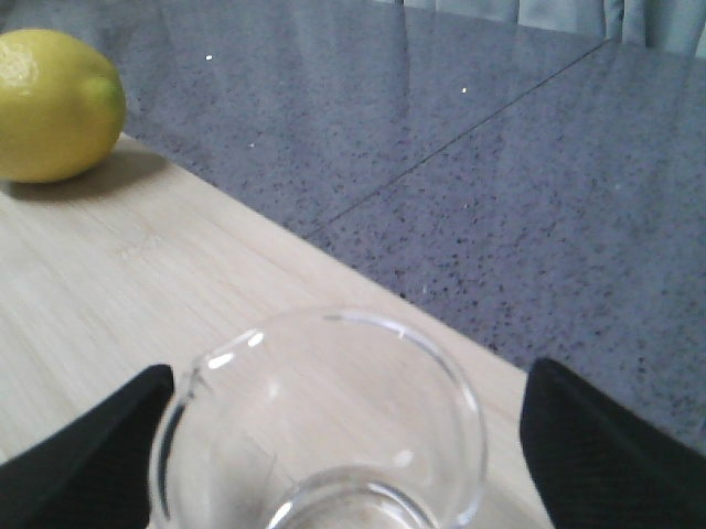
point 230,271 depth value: 202 mm.
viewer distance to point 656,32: 397 mm.
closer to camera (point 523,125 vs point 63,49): Point 63,49.
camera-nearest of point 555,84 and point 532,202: Point 532,202.
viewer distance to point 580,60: 391 mm.
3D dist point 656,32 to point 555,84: 106 mm.
